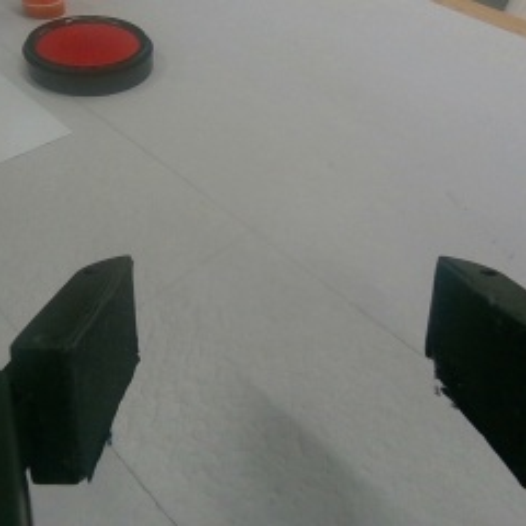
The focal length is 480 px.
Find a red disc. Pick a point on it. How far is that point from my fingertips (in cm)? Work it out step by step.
Where the fingertips would meet: at (278, 290), depth ~ 11.2 cm
Red disc: at (97, 44), depth ~ 26.1 cm
Forward = object depth - fingertip depth = 26.1 - 11.2 = 14.9 cm
Right of the fingertips ~ -8.7 cm
Down from the fingertips ~ -12.6 cm
Total distance = sqrt(forward**2 + right**2 + down**2) = sqrt(14.9**2 + (-8.7)**2 + (-12.6)**2) = 21.4 cm
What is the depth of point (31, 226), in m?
0.184
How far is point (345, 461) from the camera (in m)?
0.134
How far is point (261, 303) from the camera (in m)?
0.169
